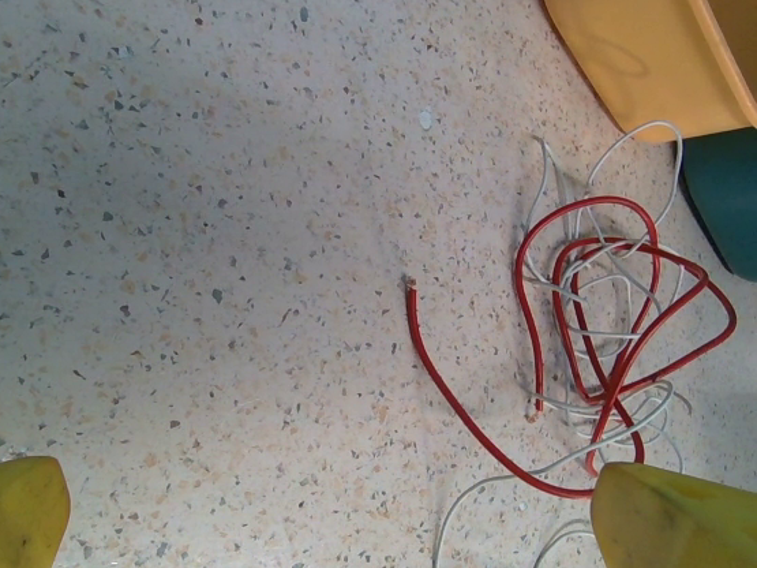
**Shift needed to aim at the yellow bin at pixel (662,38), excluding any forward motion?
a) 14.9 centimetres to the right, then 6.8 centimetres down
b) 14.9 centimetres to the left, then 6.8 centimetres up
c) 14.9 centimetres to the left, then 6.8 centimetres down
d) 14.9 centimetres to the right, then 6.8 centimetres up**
d

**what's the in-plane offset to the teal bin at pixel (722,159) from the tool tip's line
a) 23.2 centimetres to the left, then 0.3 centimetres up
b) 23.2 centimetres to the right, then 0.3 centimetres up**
b

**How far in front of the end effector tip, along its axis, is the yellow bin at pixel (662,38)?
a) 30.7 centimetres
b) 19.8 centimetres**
b

